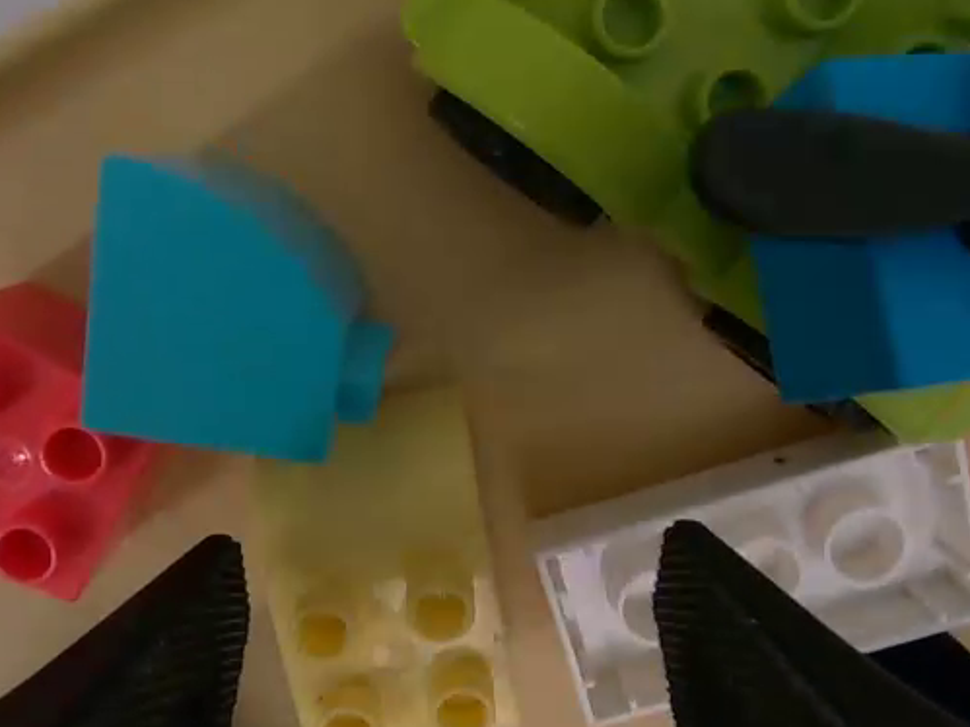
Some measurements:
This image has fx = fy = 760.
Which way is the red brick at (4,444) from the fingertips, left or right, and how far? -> left: 6.1 centimetres
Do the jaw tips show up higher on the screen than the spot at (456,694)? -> yes
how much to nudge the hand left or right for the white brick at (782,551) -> right: 5.1 centimetres
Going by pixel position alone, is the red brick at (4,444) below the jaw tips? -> no
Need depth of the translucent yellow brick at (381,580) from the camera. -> 10.8 centimetres
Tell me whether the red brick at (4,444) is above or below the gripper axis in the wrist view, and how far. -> up: 0.9 centimetres
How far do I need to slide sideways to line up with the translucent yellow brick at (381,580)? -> left: 1.0 centimetres
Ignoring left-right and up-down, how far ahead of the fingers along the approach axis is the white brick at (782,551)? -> 1.8 centimetres
